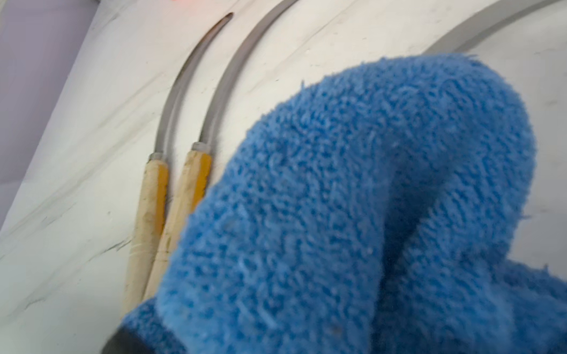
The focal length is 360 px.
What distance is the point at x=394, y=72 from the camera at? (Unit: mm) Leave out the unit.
78
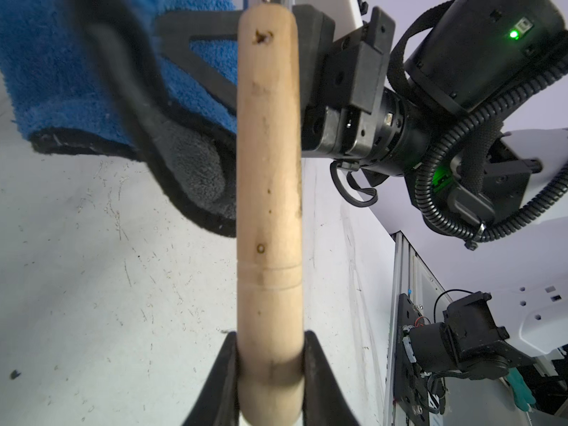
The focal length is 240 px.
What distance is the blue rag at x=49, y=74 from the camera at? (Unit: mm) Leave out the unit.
98
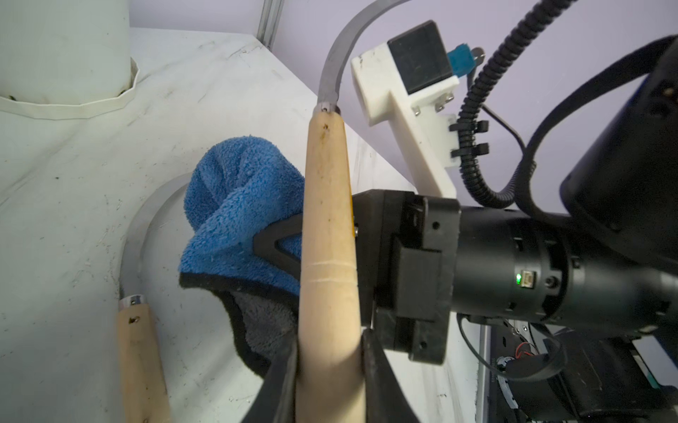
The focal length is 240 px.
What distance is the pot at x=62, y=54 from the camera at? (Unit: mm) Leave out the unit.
213
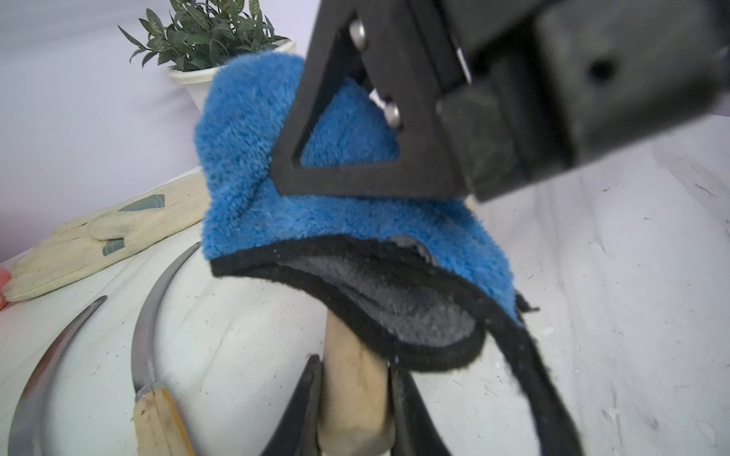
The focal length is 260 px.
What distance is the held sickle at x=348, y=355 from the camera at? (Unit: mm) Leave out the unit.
82
